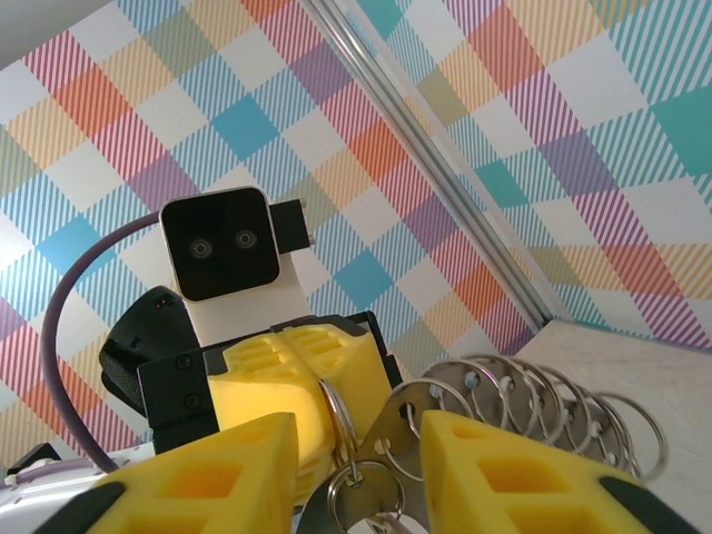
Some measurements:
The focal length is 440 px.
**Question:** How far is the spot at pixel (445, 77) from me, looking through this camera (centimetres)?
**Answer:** Roughly 66.9 cm.

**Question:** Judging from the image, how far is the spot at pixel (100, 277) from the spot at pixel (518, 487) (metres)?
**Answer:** approx 0.796 m

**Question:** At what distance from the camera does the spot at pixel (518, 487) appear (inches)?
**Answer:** Depth: 2.8 in.

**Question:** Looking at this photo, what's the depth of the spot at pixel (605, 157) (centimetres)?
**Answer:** It's 52.3 cm away.

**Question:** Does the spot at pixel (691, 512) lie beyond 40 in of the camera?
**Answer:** nope

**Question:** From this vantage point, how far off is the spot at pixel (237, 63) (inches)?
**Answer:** The camera is 30.1 in from the spot at pixel (237, 63).

